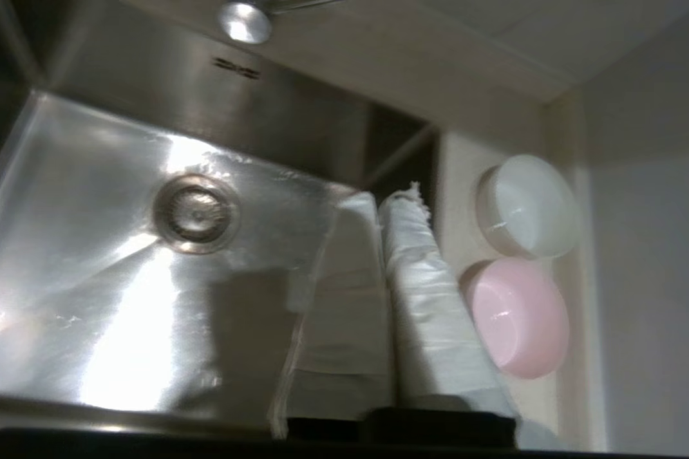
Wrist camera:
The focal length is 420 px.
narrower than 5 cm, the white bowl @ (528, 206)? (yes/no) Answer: No.
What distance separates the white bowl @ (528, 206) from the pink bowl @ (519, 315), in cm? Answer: 12.4 cm.
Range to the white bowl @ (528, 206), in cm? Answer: 47.3 cm.
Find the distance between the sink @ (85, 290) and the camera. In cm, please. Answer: 51.0 cm.
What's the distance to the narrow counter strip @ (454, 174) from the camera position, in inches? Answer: 19.8 in.
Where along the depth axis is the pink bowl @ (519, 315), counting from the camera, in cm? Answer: 45.1 cm.
